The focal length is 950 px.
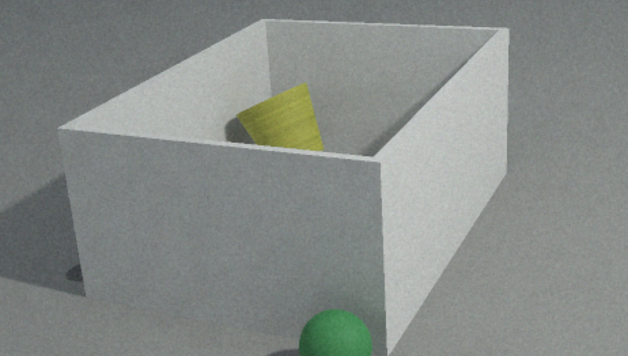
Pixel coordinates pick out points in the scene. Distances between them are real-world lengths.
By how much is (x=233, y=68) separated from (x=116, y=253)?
1.036 ft

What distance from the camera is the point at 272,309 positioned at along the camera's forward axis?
0.803m

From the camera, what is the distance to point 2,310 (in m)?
0.877

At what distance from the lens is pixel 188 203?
79.7 cm

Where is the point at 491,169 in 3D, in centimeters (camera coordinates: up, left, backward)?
(1.0, -19.0, -103.5)

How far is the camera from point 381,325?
76.3 cm

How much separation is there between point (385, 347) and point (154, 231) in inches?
8.75

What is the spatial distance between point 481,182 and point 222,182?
1.109 ft

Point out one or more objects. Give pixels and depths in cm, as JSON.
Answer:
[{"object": "cup", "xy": [284, 121], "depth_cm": 104.8}, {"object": "ball", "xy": [335, 347], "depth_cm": 71.3}]

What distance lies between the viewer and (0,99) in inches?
59.08

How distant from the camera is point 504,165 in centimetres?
109.4

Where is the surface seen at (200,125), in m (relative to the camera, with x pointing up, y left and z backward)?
(0.057, 0.124, -1.034)

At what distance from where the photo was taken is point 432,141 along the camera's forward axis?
825mm

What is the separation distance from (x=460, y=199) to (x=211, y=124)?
296 millimetres

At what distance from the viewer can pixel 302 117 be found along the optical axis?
3.465 ft
